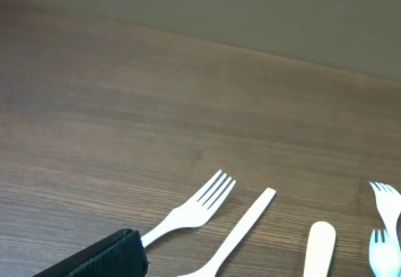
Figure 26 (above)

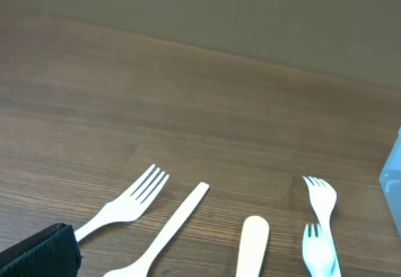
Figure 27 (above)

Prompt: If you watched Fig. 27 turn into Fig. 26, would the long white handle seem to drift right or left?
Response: right

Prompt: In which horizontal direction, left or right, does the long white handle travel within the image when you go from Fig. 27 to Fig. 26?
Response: right

